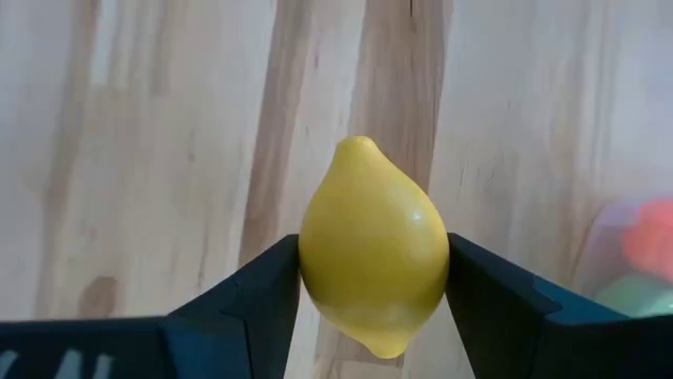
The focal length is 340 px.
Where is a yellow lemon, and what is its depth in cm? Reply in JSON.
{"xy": [372, 236], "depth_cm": 8.6}
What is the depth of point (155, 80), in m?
0.168
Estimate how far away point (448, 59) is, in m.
0.171
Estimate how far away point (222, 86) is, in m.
0.169
